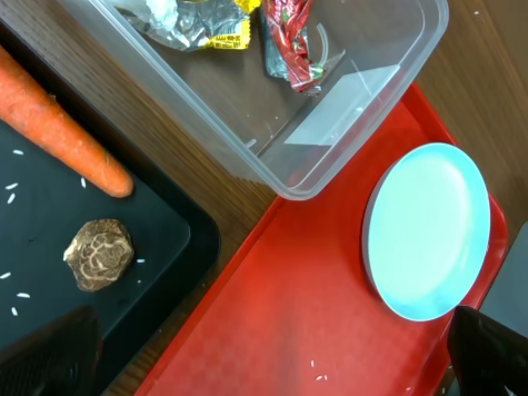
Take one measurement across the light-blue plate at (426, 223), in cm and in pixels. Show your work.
Physical span ≈ 18.4 cm
Edges: (426, 145), (426, 319)
Apparent span = 319 - 145 = 174 px
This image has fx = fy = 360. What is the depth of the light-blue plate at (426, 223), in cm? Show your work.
Distance = focal length × physical span / apparent span = 360 × 18.4 / 174 = 38.1 cm
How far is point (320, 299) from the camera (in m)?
0.335
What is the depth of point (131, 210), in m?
0.252
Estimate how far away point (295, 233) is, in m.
0.317
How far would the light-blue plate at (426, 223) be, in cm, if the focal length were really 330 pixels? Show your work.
Distance = focal length × physical span / apparent span = 330 × 18.4 / 174 = 34.9 cm
